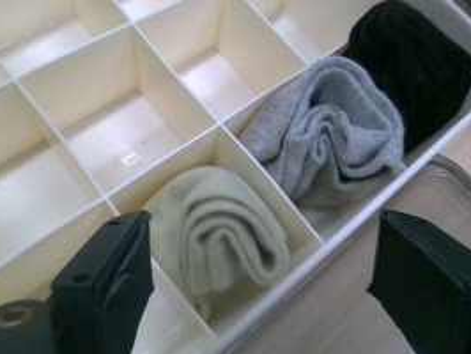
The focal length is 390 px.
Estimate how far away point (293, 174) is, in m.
0.156
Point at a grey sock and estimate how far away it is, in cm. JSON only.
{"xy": [326, 133], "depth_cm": 15.9}
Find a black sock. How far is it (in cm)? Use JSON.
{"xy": [409, 61], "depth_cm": 16.6}
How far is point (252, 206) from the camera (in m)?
0.127
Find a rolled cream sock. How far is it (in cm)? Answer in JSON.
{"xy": [220, 234], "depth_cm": 12.5}
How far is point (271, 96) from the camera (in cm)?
17.7
